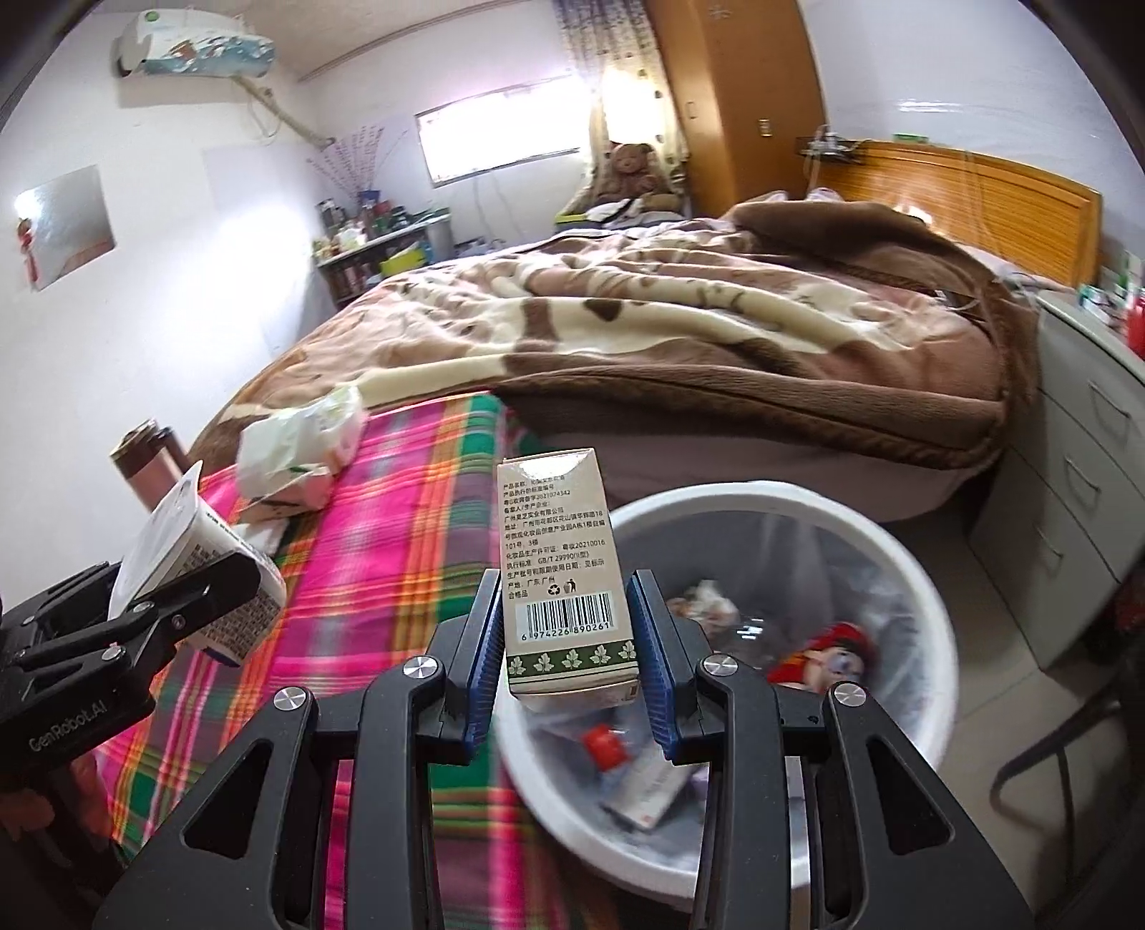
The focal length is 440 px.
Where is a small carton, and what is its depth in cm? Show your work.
Location: (562, 573)
Edges: (502, 588), (621, 574)
Size in pixels = sqrt((621 - 502)^2 + (588 - 574)^2) = 120 px
Real size ≈ 2.9 cm
Distance from the camera = focal length * real size / size in pixels = 440 * 2.9 / 120 = 10.6 cm
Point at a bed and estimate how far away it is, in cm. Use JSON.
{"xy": [680, 344], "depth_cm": 58.1}
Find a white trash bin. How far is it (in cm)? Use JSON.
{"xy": [924, 594], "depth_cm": 17.3}
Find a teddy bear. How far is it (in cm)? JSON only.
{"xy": [634, 172], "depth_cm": 200.3}
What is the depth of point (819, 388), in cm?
45.3
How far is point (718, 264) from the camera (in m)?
0.806
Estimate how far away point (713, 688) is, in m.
0.071
